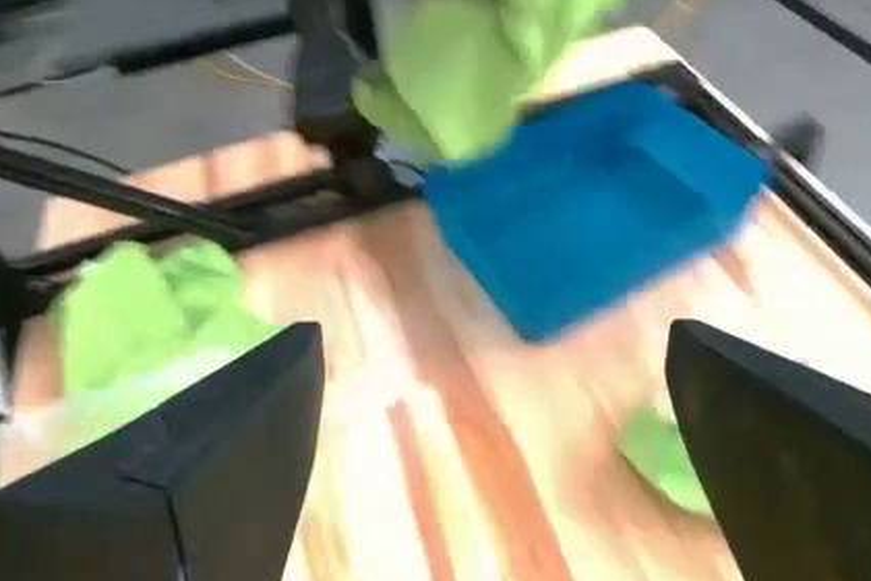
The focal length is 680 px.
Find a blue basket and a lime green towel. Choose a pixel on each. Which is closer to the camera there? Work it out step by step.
Blue basket: pixel (615, 189), depth ≈ 67.0 cm
Lime green towel: pixel (154, 313), depth ≈ 60.3 cm
Depths: 60.3 < 67.0
Closer to the camera: lime green towel
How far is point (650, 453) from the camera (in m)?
0.451
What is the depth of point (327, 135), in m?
0.622
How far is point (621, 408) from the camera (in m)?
0.515
